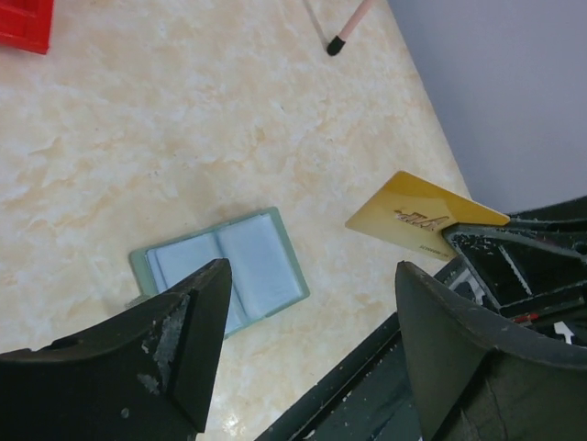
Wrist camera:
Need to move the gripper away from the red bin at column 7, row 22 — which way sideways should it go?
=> right
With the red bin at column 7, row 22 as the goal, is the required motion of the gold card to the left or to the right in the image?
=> left
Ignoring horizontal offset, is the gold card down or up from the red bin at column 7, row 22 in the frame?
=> down
